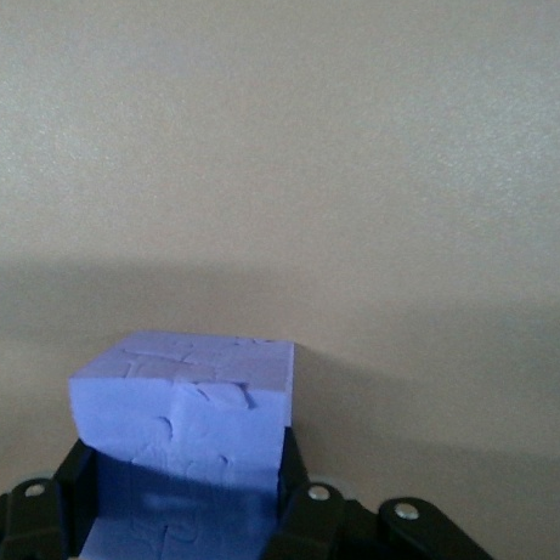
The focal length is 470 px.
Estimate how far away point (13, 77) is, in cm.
18.7
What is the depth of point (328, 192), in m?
0.168
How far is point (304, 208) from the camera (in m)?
0.170
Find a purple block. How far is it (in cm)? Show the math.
Location: (184, 414)
Edge pixels: (100, 451), (281, 451)
Size in pixels = 281 - 100 = 181 px
Physical size: about 5.2 cm
Depth = focal length * physical size / size in pixels = 470 * 5.2 / 181 = 13.5 cm
